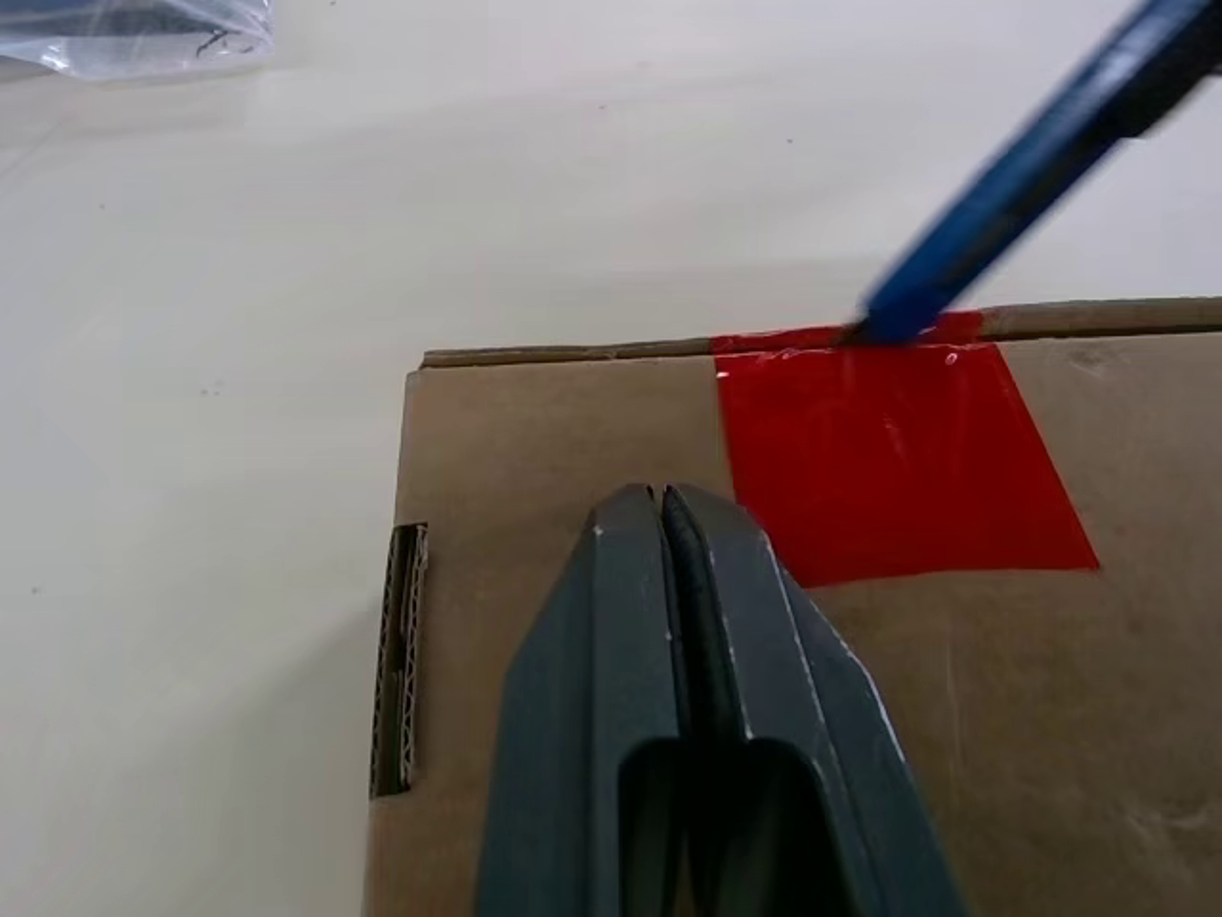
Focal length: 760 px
What depth does the camera see the red tape at (879,461) at? In centimetres, please.
Answer: 11.1
The box at (487,535) is how far from the camera? In centimetres, please.
Answer: 10.5
Width of the red tape at (879,461) greater than 7.9 cm? (Y/N)
Answer: N
The red tape at (879,461) from the box at (487,535), distance? In centimetres, please.
Answer: 5.8
